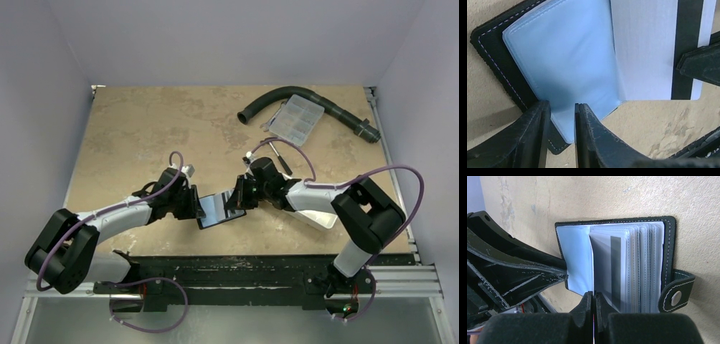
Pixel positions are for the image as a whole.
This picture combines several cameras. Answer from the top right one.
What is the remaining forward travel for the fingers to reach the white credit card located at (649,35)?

The white credit card located at (649,35): 3.1 cm.

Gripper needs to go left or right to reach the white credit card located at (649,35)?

Should be right.

